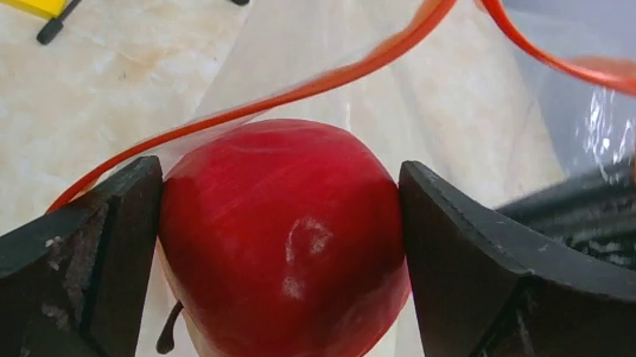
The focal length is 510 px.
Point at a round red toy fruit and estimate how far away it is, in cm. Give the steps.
Pixel: (281, 217)
Endpoints: (169, 279), (401, 232)
Size in pixels = √((401 − 169)² + (279 − 232)²) = 237 px
Physical size ≈ 6.1 cm
Distance = focal length × physical size / size in pixels = 510 × 6.1 / 237 = 13.1 cm
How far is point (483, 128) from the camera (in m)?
0.62
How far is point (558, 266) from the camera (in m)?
0.07
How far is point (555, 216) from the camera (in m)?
0.12
